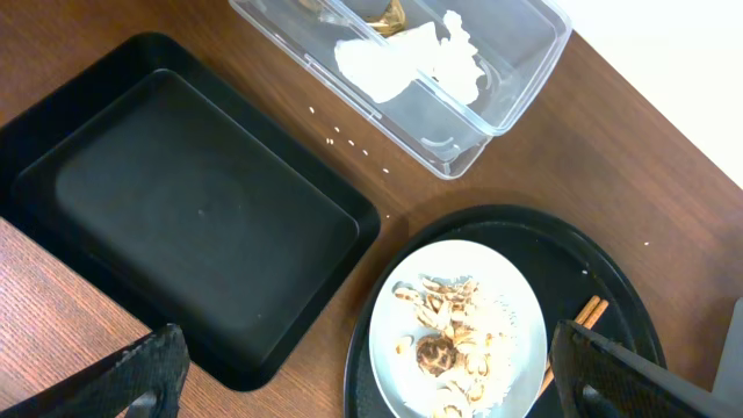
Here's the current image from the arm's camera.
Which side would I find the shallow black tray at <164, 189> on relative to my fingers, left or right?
left
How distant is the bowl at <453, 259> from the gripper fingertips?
approximately 291 mm
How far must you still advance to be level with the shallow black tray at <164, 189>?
approximately 232 mm
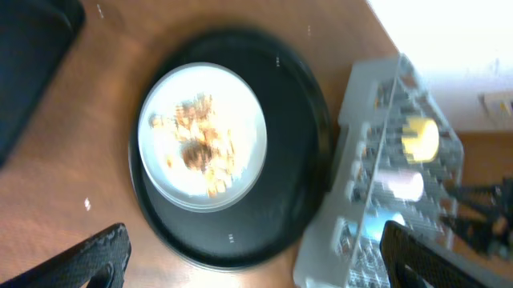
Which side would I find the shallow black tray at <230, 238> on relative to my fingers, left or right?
left
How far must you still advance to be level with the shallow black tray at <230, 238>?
approximately 217 mm
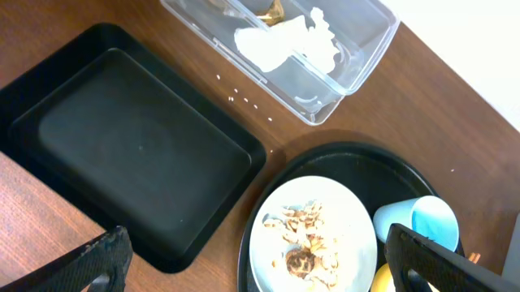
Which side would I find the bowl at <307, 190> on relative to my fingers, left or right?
right
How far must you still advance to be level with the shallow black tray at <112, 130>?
approximately 234 mm
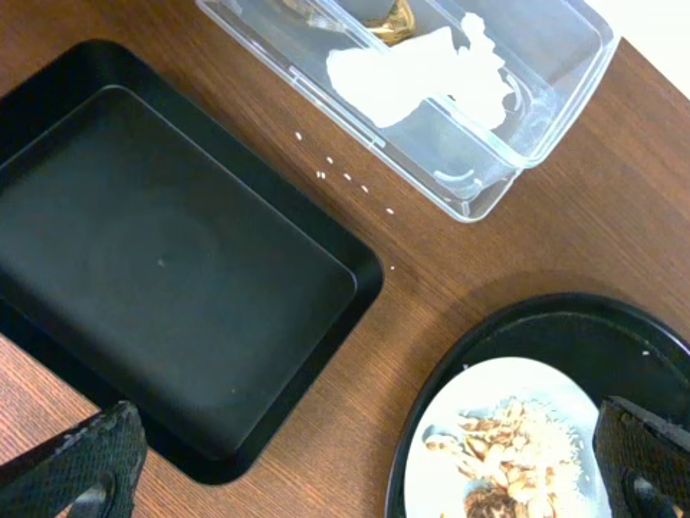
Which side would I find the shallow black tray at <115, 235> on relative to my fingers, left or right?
left
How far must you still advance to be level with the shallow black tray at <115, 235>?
approximately 232 mm
